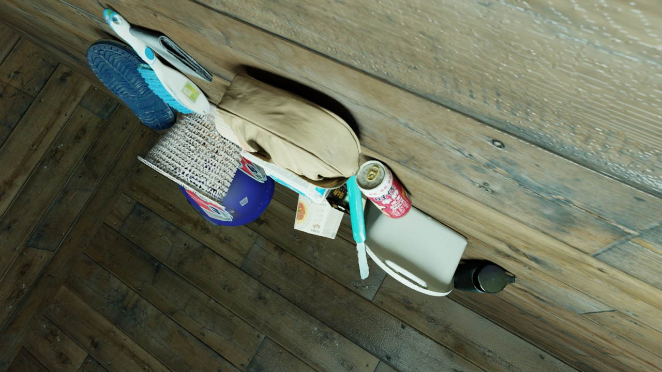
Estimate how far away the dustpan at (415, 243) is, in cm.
95.1
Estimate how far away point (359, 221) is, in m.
0.841
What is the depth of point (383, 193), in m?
0.734
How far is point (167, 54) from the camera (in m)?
0.775
